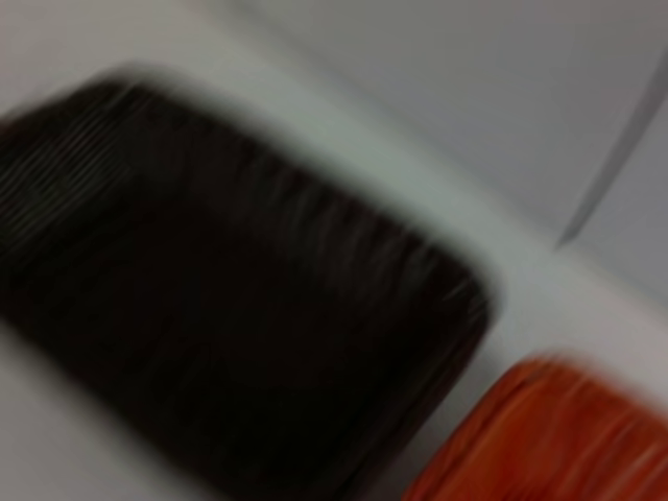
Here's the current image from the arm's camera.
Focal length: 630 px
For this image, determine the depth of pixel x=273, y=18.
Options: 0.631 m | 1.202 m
0.631 m
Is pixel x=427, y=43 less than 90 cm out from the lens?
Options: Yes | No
Yes
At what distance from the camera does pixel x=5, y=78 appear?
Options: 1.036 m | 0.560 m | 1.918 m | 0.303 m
0.560 m
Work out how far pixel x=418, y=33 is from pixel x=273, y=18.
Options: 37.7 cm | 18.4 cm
18.4 cm
